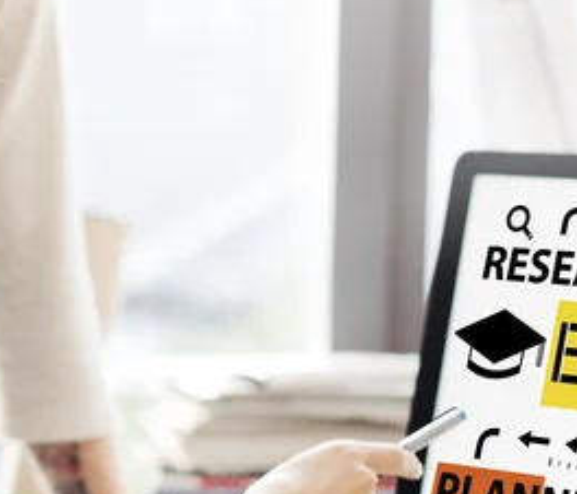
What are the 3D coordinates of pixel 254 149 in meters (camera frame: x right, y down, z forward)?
(-0.04, -0.12, 2.11)

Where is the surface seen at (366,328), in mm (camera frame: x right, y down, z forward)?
(93, 98, 1977)

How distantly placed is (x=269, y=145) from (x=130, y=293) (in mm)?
269

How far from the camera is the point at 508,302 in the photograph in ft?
4.16

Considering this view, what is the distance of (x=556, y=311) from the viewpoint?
124 cm

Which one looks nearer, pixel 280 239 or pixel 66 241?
pixel 66 241

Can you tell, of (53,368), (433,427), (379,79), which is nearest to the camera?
(433,427)

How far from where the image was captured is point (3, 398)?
1.60m

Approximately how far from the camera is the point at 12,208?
1.58 metres

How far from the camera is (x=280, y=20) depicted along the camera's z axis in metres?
2.07

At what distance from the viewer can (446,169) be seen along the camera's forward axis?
77.7 inches

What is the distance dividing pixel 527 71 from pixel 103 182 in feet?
2.23

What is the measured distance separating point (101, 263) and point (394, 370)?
320mm

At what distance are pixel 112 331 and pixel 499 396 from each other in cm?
75

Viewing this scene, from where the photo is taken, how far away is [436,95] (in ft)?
6.48

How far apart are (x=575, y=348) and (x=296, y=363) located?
538mm

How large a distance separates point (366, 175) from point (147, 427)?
0.42 metres

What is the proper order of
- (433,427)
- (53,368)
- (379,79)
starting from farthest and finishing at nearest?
(379,79) > (53,368) > (433,427)

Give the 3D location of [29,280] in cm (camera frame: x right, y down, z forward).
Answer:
(-25, 3, 158)

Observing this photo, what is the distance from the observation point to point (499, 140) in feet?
5.64

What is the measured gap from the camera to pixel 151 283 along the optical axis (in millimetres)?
2162

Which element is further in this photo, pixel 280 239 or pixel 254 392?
pixel 280 239
